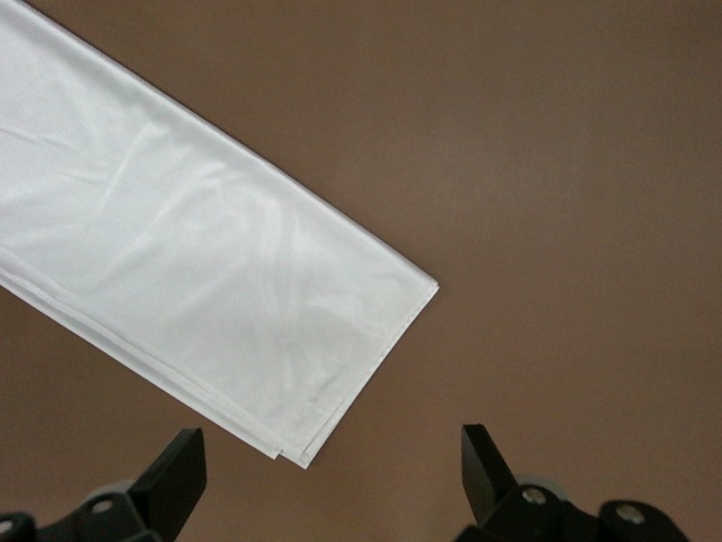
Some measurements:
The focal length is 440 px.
Guess how far pixel (97, 103) is from the lens. Measure in cm. Roughly is fine.

I'd say 59 centimetres.

What is the depth value of pixel (275, 59)? Measure in cm. Roughly is fine.

58 centimetres or so.

Determine the distance from pixel (262, 478) to pixel (601, 80). Measure in cm. Roughly is fine.

About 73 centimetres, straight-line.

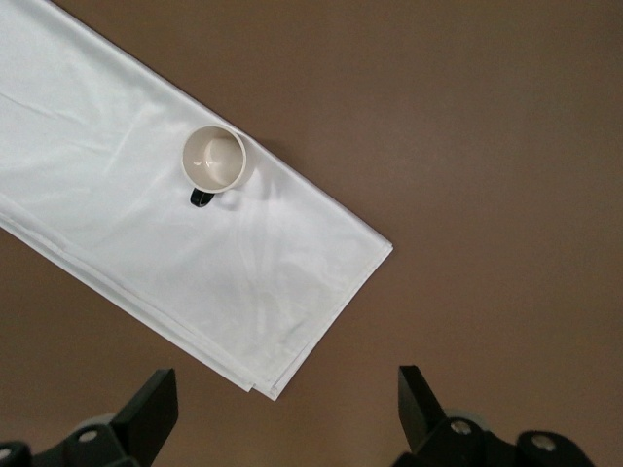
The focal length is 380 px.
Guess how far pixel (127, 292) is from the lens. Measure in cm. Roughly is fine.

I'd say 63 centimetres.

What is the depth value of pixel (499, 194)? Measure in cm. Roughly is fine.

60 centimetres or so.

Determine the distance from pixel (461, 292) to pixel (127, 292). Measure in cm. Roughly is fine.

About 56 centimetres, straight-line.

